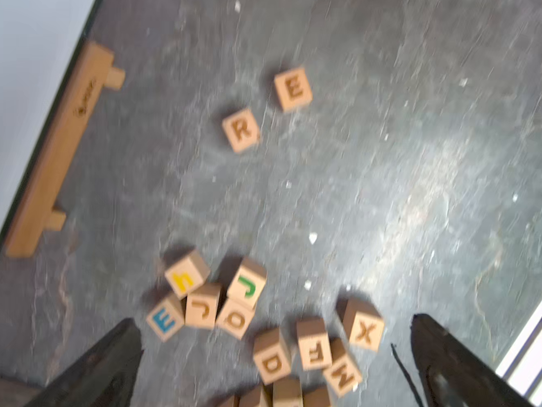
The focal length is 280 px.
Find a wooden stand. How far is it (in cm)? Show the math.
Position in the image: (94, 73)
Opposite edges: (22, 256), (108, 50)
Size in the image = sqrt((108 - 22)^2 + (256 - 50)^2) = 223 px
Physical size ≈ 19.2 cm
Depth = focal length * physical size / size in the image = 280 * 19.2 / 223 = 24.1 cm
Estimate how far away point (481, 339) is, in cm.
29.7
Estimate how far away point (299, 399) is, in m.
0.273
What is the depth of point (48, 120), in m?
0.245
